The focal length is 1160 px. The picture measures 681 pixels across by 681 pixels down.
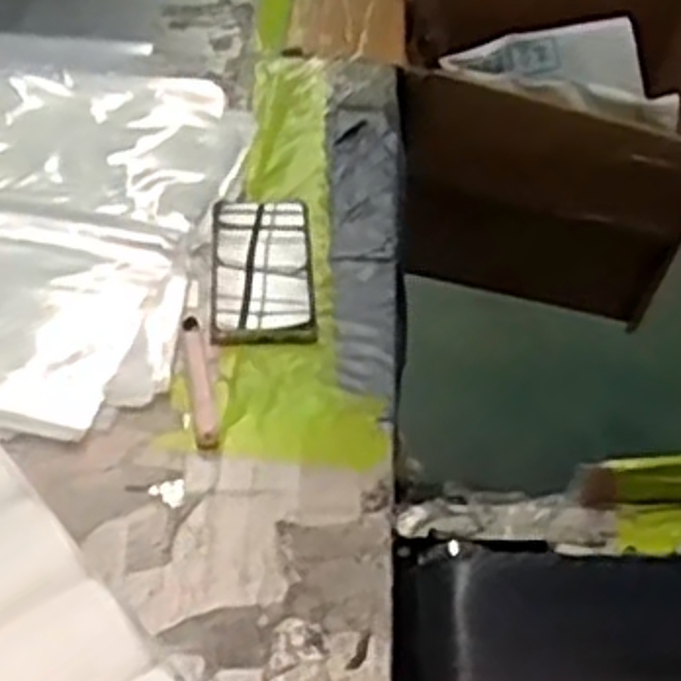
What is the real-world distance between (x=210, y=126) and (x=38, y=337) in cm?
29.1

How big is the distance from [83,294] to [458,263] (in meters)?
0.555

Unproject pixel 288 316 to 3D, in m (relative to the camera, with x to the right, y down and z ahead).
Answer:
(-0.038, -0.018, 0.853)

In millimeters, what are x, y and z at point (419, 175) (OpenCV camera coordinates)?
(85, -176, 1237)

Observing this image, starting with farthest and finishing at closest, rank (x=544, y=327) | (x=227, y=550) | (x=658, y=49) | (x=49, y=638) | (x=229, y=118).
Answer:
1. (x=544, y=327)
2. (x=658, y=49)
3. (x=229, y=118)
4. (x=227, y=550)
5. (x=49, y=638)

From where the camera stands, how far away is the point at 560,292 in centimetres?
134.4

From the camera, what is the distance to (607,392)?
1823 mm

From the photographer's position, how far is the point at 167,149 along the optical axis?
101.5 cm

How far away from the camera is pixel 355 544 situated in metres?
0.717

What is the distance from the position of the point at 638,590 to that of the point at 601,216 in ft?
2.048

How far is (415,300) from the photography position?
6.069 ft

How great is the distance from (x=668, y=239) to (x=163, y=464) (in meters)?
0.719

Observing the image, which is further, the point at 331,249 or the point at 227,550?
the point at 331,249

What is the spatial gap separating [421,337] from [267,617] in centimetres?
122.3

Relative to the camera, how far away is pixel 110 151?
102.0 centimetres

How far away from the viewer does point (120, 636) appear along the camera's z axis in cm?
56.0

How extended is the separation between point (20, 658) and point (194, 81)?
0.663 m

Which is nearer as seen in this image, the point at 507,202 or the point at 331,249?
the point at 331,249

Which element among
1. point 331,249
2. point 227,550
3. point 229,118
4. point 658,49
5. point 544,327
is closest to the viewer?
point 227,550

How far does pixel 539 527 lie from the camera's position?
727 mm

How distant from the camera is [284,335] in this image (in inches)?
33.22

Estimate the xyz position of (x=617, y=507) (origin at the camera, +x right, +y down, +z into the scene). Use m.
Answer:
(0.177, 0.107, 0.733)

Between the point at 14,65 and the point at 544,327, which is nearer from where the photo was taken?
the point at 14,65
